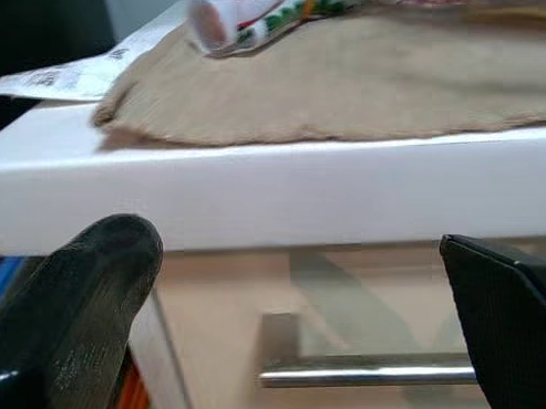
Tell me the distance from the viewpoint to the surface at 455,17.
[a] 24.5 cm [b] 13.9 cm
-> a
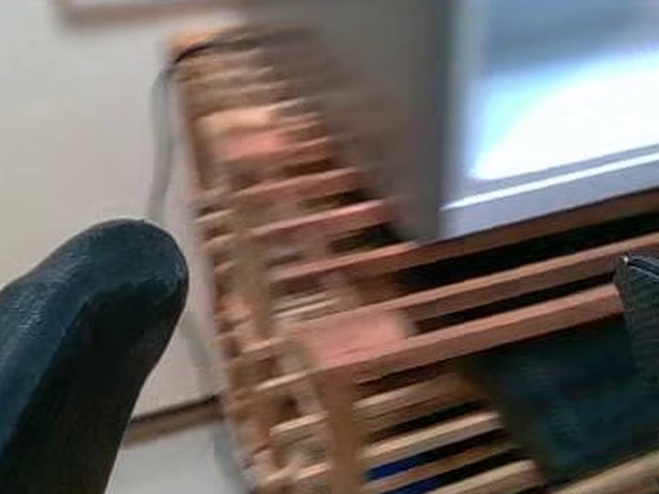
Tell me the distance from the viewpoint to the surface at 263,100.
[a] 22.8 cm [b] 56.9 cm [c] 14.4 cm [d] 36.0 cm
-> b
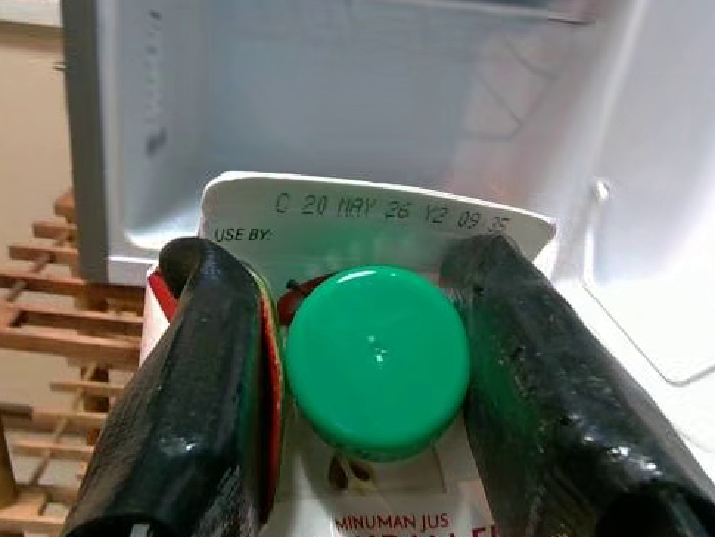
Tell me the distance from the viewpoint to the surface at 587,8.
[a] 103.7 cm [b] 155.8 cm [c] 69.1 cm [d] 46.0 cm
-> d
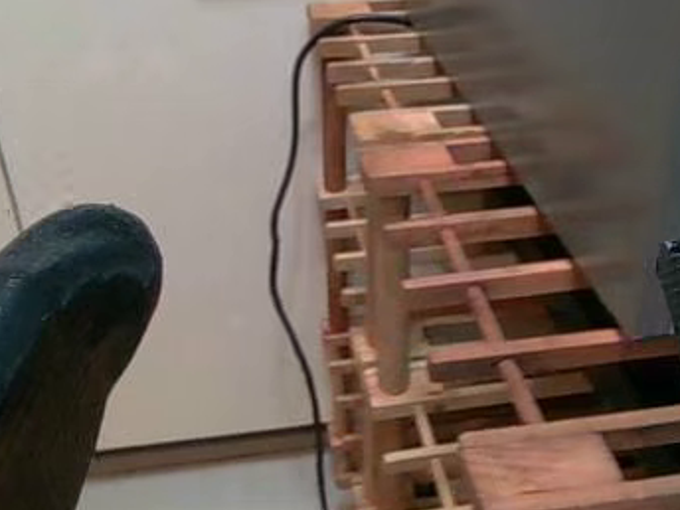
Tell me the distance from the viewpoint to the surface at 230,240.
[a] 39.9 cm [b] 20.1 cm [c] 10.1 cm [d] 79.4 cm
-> d
